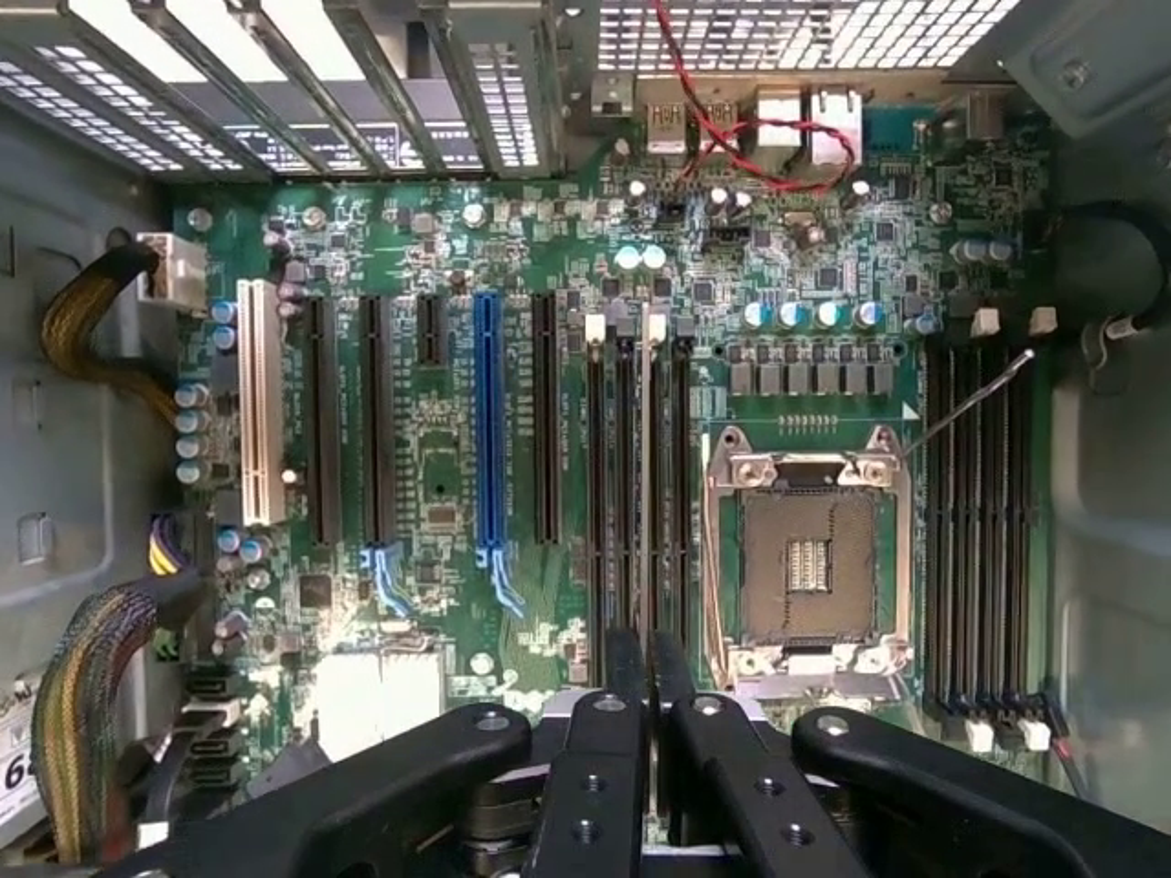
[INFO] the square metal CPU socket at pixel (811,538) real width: 4.8 cm
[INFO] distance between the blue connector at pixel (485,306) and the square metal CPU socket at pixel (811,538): 14.4 cm
